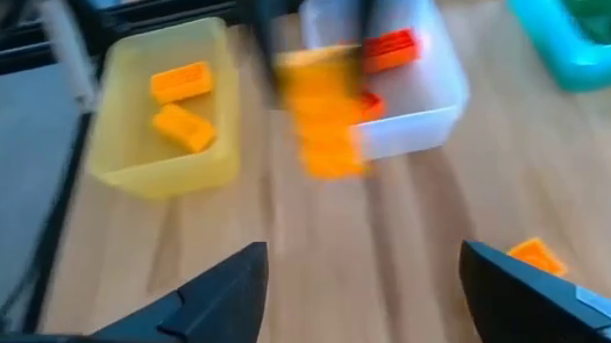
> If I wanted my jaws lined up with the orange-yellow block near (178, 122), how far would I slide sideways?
177 mm to the left
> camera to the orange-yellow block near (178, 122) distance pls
Roughly 407 mm
